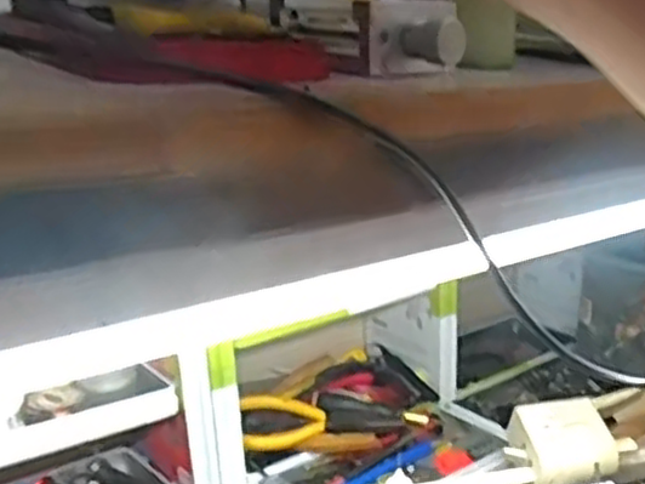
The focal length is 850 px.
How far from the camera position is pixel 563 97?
1.280 feet

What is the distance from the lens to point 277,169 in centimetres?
32.9

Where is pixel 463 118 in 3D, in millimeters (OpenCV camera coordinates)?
(67, -58, 401)

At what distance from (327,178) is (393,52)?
0.096m

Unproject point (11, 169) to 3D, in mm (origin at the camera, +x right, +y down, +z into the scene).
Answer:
(-87, -20, 281)

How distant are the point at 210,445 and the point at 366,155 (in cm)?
30.7

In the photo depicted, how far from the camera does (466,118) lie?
401 millimetres

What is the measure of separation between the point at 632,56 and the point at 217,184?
5.97 inches

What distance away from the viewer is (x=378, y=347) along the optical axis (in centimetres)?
75.2

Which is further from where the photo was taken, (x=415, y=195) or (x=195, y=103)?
(x=415, y=195)

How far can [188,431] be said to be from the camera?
0.569 metres

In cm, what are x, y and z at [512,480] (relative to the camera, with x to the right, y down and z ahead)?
(12.8, 16.3, 55.7)

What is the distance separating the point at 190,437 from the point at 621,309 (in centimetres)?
37.3

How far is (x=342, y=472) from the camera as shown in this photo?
640mm

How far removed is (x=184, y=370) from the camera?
22.38 inches

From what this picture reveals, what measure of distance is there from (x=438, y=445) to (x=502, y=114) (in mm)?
338

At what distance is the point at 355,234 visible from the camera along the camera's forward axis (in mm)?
358

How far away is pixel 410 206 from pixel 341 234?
0.100 ft

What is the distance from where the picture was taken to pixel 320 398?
65.8 cm
